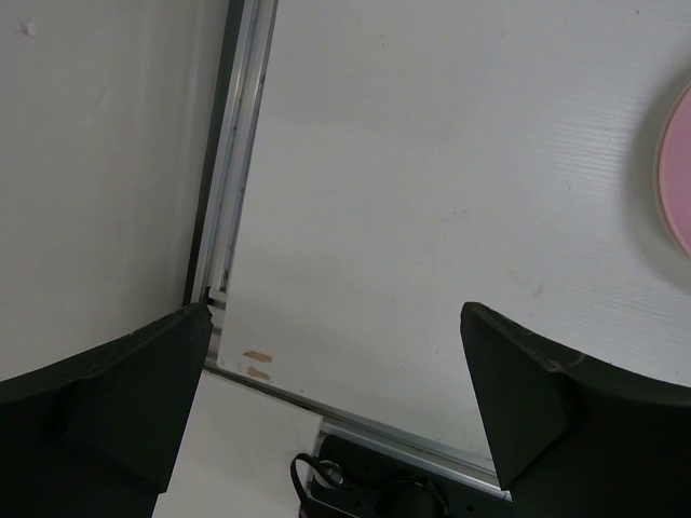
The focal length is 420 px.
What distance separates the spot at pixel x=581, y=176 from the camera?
0.335 meters
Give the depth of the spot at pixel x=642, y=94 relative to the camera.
0.317 meters
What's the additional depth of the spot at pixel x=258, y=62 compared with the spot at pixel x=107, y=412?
0.317 meters
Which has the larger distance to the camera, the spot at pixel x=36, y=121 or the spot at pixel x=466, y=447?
the spot at pixel x=466, y=447
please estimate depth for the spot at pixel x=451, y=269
0.370 meters
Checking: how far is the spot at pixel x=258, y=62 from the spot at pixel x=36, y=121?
0.202 meters
